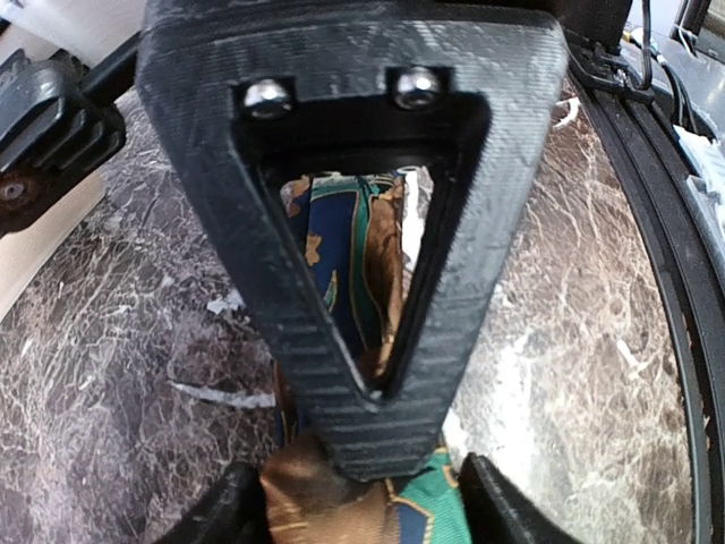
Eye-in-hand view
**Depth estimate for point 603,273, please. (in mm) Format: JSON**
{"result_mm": 136}

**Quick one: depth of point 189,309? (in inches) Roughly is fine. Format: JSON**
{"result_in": 5}

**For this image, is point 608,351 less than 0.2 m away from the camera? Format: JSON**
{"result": true}

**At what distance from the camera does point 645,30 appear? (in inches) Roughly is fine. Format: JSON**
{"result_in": 8}

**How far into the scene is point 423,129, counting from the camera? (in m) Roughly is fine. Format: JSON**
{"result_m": 0.06}

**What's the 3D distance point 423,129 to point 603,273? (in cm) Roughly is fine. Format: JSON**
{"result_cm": 12}

